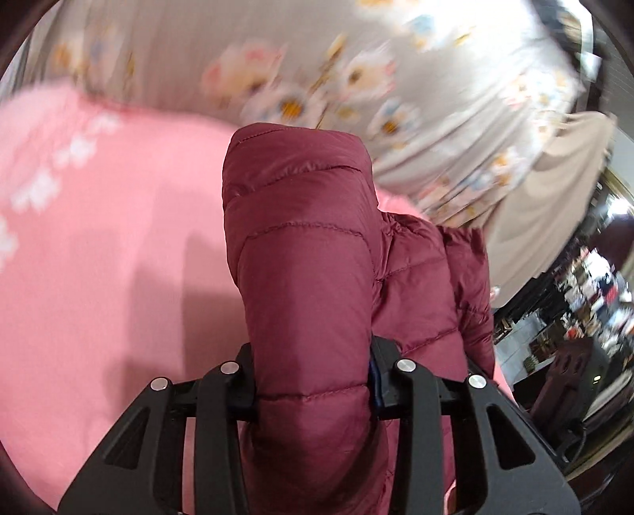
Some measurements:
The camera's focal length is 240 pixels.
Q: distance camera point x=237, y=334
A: 275 millimetres
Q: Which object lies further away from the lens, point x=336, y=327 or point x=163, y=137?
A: point x=163, y=137
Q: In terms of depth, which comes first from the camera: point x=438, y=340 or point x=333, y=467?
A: point x=333, y=467
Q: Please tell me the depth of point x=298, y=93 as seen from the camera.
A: 548 millimetres
